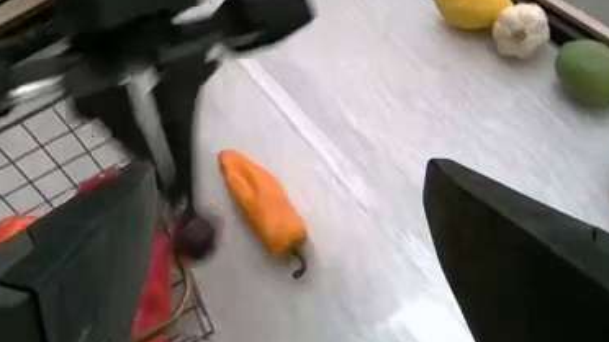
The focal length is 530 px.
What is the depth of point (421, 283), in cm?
40.0
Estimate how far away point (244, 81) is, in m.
0.580
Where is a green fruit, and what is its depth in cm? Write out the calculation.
Location: (590, 67)
Endpoints: (591, 41), (591, 107)
Size in the image = 107 - 41 = 66 px
Real size: about 5.5 cm
Distance = focal length * real size / size in the image = 530 * 5.5 / 66 = 44.2 cm
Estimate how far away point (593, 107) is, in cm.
45.1
